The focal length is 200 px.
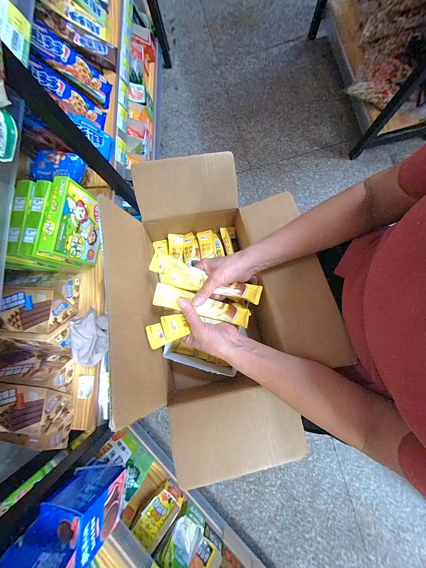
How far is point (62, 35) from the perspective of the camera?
1.802 feet

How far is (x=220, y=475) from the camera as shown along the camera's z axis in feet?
0.930

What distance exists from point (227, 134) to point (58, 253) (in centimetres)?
96.6

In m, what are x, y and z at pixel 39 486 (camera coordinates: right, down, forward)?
(-0.307, 0.358, 0.359)

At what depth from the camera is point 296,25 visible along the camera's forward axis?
1045 mm

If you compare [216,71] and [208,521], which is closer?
[208,521]

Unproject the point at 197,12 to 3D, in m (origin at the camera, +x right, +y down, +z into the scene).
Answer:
(-0.084, -1.449, 1.082)

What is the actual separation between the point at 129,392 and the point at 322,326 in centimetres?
31.3

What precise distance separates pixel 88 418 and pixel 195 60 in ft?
5.372

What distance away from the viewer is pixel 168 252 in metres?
0.488

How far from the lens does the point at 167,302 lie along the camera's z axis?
1.073 feet

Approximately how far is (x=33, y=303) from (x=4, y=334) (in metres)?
0.103

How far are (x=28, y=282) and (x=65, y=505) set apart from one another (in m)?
0.466

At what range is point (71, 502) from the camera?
33.1cm

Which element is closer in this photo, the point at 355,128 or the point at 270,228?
the point at 270,228

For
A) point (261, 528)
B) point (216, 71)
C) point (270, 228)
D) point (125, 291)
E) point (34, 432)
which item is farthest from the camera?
point (216, 71)

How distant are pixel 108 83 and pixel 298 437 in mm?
993

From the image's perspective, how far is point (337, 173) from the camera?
94.5cm

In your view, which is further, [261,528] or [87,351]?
[261,528]

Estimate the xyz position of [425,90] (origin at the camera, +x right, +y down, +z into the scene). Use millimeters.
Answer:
(836, -763, 799)

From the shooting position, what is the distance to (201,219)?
461mm

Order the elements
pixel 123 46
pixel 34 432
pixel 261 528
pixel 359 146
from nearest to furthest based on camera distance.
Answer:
pixel 34 432 → pixel 123 46 → pixel 261 528 → pixel 359 146

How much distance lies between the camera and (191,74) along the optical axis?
1.049m
